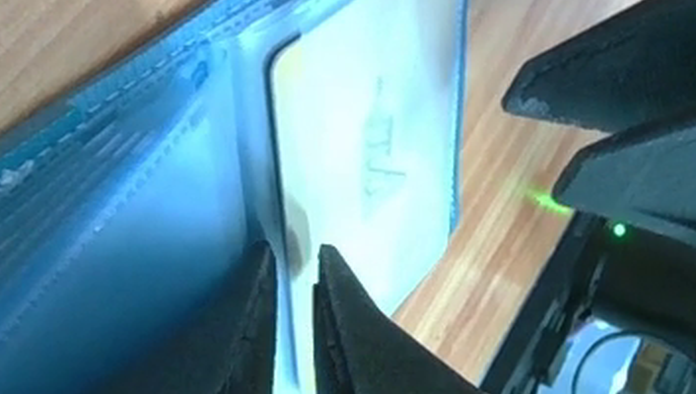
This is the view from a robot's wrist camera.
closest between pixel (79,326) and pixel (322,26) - Pixel (79,326).
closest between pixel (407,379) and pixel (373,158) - Pixel (407,379).
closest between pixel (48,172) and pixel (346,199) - Pixel (48,172).
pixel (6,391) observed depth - 102 mm.
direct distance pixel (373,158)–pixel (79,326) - 72 mm.
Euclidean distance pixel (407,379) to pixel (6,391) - 50 mm.
